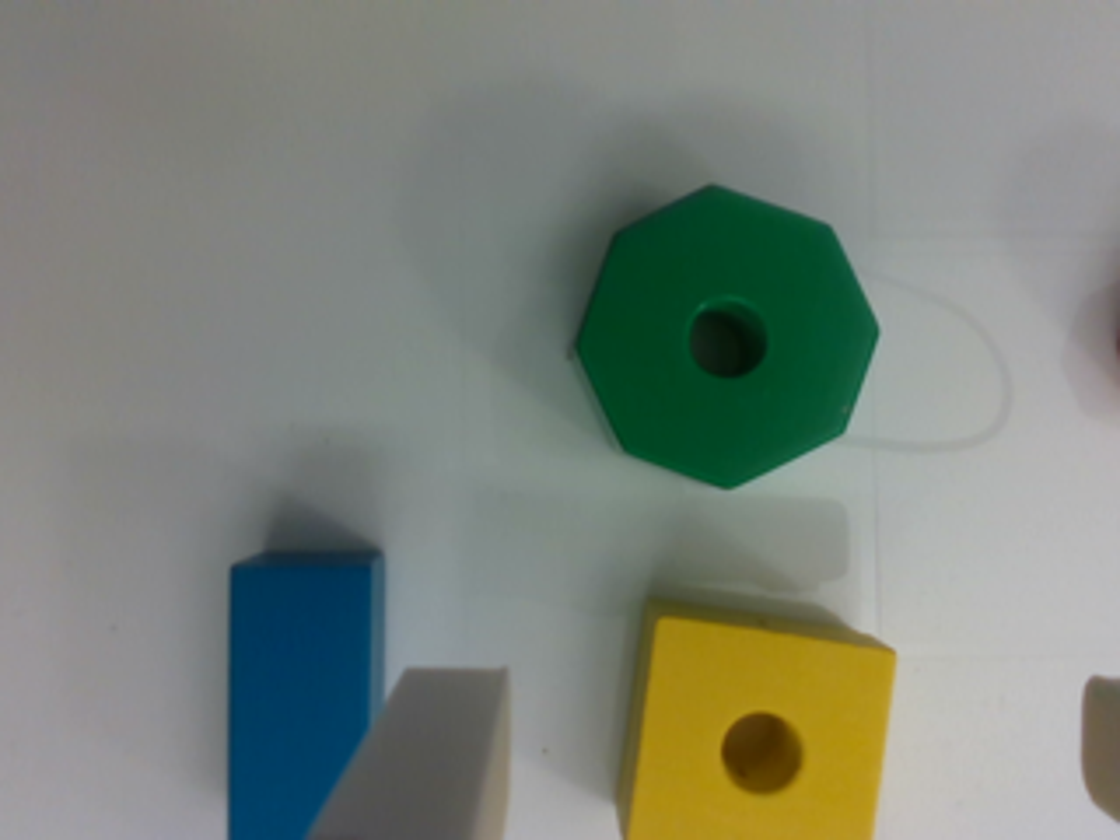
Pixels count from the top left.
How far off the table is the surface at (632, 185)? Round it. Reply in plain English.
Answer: Relative to the table, the height of the surface at (632, 185) is 0.00 m.
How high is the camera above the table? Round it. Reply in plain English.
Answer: The camera is 0.25 m above the table.
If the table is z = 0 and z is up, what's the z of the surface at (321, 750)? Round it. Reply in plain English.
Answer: The surface at (321, 750) is 0.03 m above the table.
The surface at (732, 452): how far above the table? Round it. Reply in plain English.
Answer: Measured up from the table, the surface at (732, 452) is at 0.03 m.
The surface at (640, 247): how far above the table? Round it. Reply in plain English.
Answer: The surface at (640, 247) is 0.03 m above the table.
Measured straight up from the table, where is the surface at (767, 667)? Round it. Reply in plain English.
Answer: Measured up from the table, the surface at (767, 667) is at 0.03 m.
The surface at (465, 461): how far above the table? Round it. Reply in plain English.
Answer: Relative to the table, the height of the surface at (465, 461) is 0.00 m.
